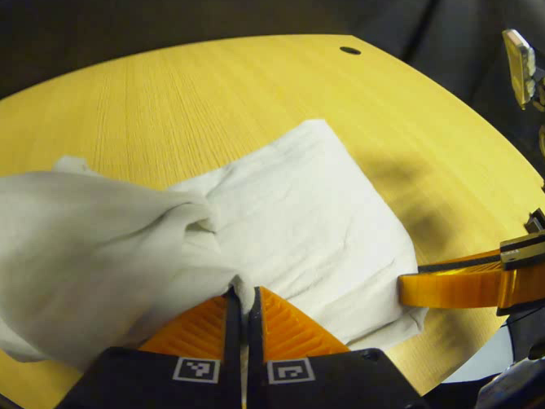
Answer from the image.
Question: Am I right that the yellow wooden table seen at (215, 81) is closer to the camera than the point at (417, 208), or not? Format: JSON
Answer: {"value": false}

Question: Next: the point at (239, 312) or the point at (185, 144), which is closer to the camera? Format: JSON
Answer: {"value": "point at (239, 312)"}

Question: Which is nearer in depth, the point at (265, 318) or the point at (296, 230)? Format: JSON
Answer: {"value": "point at (265, 318)"}

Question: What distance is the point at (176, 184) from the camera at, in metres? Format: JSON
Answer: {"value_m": 0.217}

